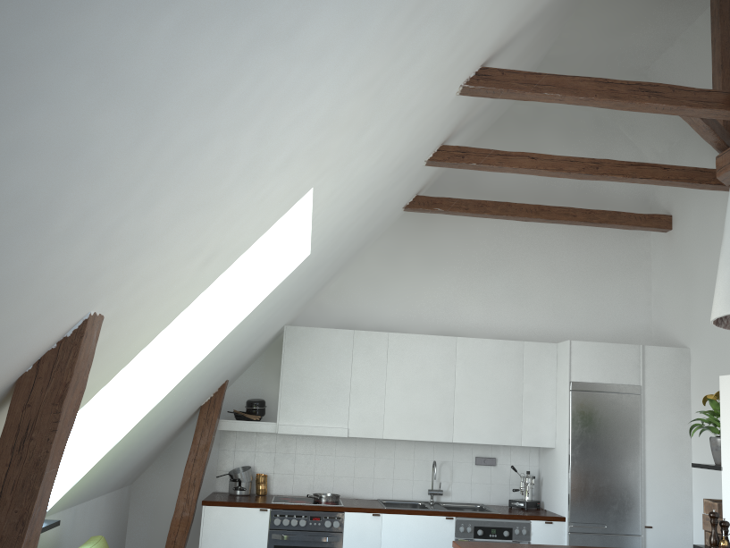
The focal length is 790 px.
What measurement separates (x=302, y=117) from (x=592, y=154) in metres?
5.84

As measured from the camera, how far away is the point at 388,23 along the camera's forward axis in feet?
8.21

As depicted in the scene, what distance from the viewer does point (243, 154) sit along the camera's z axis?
2368 millimetres

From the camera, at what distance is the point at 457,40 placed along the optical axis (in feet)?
11.5

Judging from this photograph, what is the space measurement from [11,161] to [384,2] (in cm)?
129

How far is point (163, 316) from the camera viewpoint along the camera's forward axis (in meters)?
3.14

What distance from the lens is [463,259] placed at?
751 cm

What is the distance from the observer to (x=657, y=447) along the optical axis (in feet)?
21.6

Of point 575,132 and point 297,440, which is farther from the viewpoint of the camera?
point 575,132

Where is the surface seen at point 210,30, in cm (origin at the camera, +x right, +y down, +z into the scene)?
(-31, -49, 160)

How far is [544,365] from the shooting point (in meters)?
6.92

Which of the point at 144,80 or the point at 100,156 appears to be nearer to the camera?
the point at 144,80

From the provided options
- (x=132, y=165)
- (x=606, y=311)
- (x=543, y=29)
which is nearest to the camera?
(x=132, y=165)

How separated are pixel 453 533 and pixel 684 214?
3.45m

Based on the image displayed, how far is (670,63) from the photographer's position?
21.7 feet

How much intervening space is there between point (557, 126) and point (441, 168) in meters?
1.48

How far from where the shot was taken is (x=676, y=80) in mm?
6693

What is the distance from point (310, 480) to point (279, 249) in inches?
117

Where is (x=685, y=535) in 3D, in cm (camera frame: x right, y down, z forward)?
(264, 216, 646)

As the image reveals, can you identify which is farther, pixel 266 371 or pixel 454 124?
pixel 266 371

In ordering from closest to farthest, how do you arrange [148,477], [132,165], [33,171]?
1. [33,171]
2. [132,165]
3. [148,477]

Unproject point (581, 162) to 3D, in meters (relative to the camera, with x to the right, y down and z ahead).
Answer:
(1.62, -0.84, 5.88)

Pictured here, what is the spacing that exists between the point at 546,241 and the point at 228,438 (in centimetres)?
349
